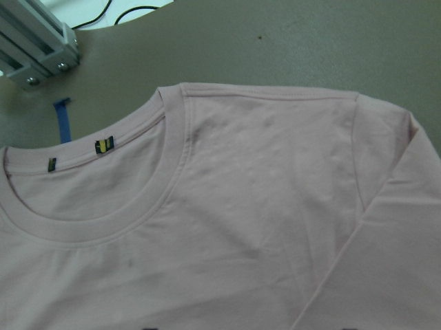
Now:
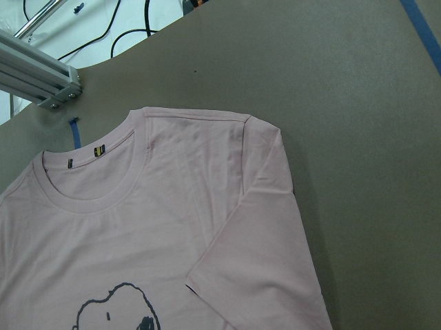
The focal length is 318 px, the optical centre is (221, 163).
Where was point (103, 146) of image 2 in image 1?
[110, 138]
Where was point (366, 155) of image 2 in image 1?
out of view
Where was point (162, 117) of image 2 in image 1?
[211, 97]
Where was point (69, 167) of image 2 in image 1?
[51, 170]
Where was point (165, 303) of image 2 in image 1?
out of view
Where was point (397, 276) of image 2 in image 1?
out of view
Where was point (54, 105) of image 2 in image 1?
[32, 79]
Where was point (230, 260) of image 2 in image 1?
[351, 320]
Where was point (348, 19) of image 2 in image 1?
out of view
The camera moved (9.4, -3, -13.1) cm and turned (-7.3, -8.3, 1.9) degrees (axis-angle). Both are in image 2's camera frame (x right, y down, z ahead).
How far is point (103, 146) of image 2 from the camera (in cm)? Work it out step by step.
Same point in image 1: (110, 138)
Lens distortion: small
Without the rotation = (110, 138) rotated by (7.3, 8.3, -1.9) degrees = (157, 101)
Shift in x = 157 − 103 = 54 px
Pixels from centre = 157 − 221 = -64 px
Depth = (focal length × move right − pixels from centre × move ahead) ÷ shift = (318 × 9.4 − (-64) × (-13.1)) ÷ 54 = (2989.2 − 838.4) ÷ 54 = 2150.8 ÷ 54 = 39.8 cm
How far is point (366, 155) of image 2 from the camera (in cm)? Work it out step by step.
Same point in image 1: out of view, so can't triangulate
Depth by eye ≈ 28.0 cm
